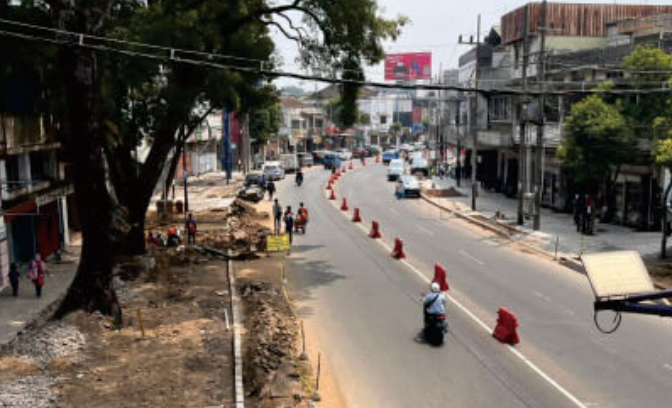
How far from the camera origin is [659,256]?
90.4 feet

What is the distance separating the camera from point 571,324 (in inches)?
747

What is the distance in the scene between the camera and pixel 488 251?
3119 cm

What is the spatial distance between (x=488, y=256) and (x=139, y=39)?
51.4ft

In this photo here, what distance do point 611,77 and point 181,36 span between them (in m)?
23.4

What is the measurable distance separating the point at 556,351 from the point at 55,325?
1229cm

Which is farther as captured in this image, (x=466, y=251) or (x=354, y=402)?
(x=466, y=251)

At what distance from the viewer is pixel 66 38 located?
19547 mm

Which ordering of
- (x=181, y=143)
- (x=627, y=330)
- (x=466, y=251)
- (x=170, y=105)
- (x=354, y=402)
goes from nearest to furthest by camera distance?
(x=354, y=402) < (x=627, y=330) < (x=170, y=105) < (x=466, y=251) < (x=181, y=143)

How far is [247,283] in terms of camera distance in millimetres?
24415

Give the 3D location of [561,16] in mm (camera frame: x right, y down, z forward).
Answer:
(18043, -15015, 59303)

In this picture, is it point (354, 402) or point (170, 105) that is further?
point (170, 105)

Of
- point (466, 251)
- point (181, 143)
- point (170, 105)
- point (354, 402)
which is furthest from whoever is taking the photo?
point (181, 143)

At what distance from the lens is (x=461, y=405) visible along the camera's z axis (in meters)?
13.4

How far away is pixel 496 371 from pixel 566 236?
20.7m

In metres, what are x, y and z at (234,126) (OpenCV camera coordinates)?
(-10.90, -8.33, 79.77)

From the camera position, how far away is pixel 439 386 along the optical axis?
14445mm

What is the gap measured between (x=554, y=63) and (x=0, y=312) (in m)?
30.9

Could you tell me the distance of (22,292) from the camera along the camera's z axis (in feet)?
78.9

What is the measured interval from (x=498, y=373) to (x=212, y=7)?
55.2ft

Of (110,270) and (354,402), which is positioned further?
(110,270)

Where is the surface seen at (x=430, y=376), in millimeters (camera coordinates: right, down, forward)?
(1975, 3595, 15076)

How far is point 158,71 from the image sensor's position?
26581mm
